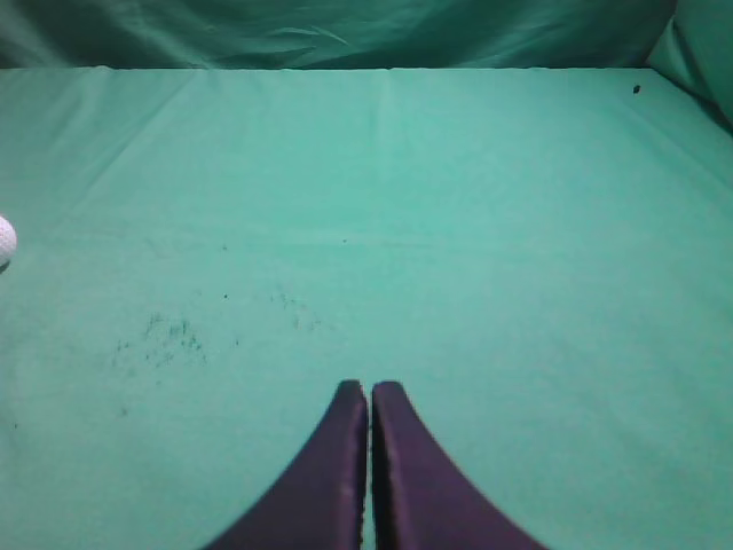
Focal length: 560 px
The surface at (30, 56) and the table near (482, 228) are 67.0 cm apart.
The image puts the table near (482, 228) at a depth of 40.5 cm.
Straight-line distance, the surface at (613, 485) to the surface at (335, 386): 13.8 cm.
